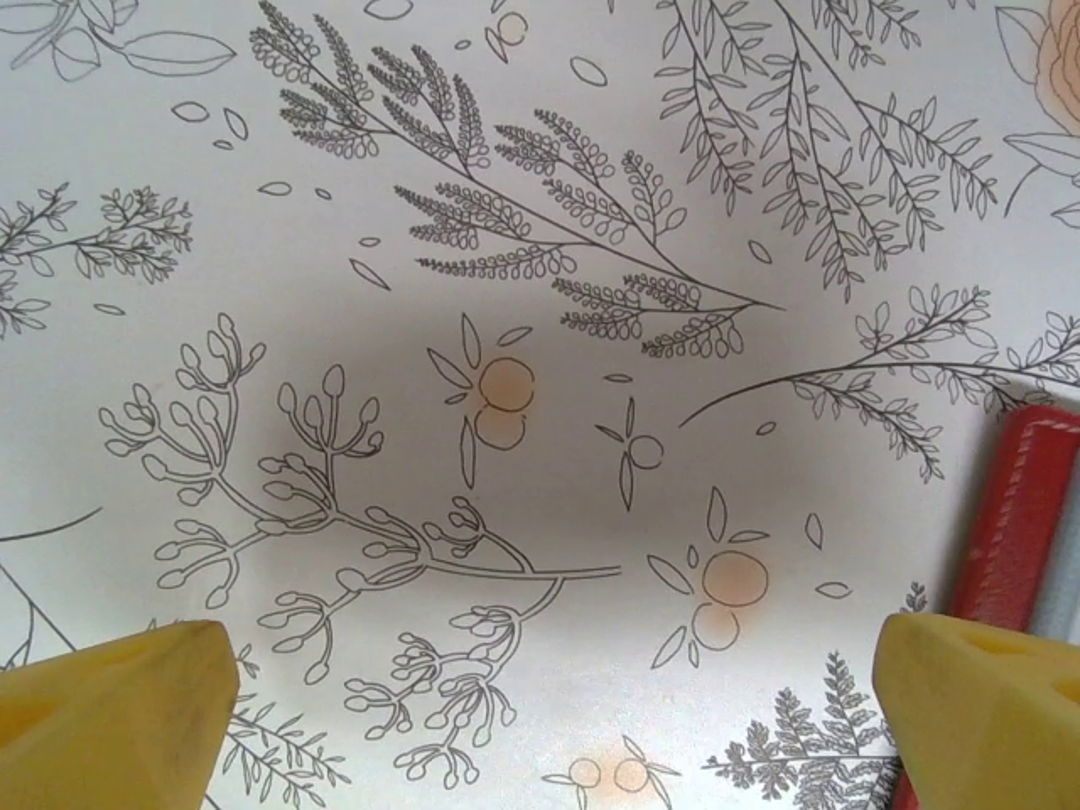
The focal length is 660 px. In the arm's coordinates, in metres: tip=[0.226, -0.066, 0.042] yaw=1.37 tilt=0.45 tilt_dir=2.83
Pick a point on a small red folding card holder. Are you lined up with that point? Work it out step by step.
Small red folding card holder: pixel (1036, 451)
Where the gripper would land: (547, 584)
Offset right in the picture ~ 0.091 m
Offset up in the picture ~ 0.025 m
Picture right, in the arm's axes = (cos(yaw), sin(yaw)) = (cos(1.37), sin(1.37)) = (0.199, 0.980)
Picture up, in the arm's axes = (-sin(yaw), cos(yaw)) = (-0.980, 0.199)
Move = offset right * picture right + offset up * picture up = 0.091 * (0.199, 0.980) + 0.025 * (-0.980, 0.199) = (-0.006, 0.094) m
Goal = tip + move = (0.226, -0.066) + (-0.006, 0.094) = (0.220, 0.028) m
Length of the move = sqrt((-0.006)**2 + 0.094**2) = 0.094 m
Lined up (within 0.02 m)? 0.094 >= 0.02, so no
